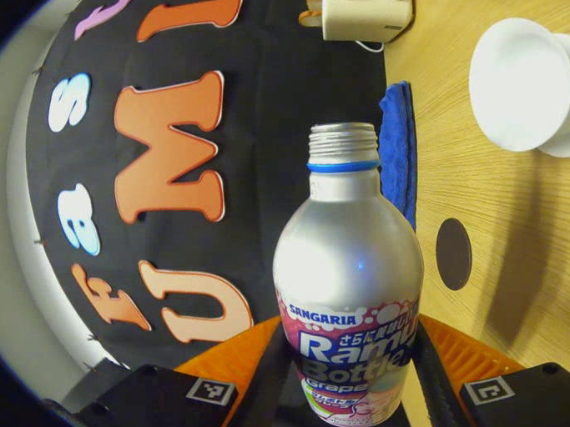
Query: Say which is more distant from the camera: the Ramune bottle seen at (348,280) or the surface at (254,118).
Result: surface at (254,118)
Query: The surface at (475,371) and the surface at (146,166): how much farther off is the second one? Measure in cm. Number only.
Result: 48.7
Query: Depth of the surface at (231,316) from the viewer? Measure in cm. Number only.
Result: 58.7
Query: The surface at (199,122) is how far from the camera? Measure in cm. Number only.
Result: 53.8
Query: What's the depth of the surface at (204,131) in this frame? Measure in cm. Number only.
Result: 54.5
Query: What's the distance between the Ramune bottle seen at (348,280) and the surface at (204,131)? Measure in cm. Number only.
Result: 55.0
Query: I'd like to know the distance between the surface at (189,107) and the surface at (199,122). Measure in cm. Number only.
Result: 5.2
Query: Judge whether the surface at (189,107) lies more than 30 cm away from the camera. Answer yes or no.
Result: Yes
